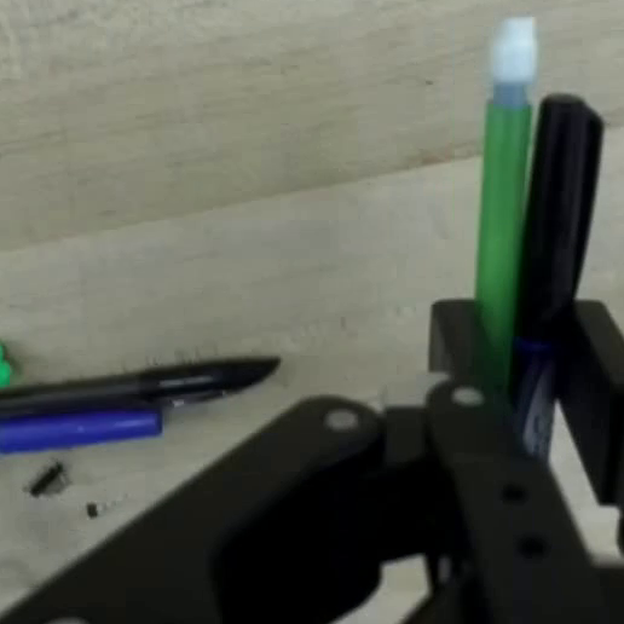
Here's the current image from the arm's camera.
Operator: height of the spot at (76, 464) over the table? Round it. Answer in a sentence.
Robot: It's 0 cm up.
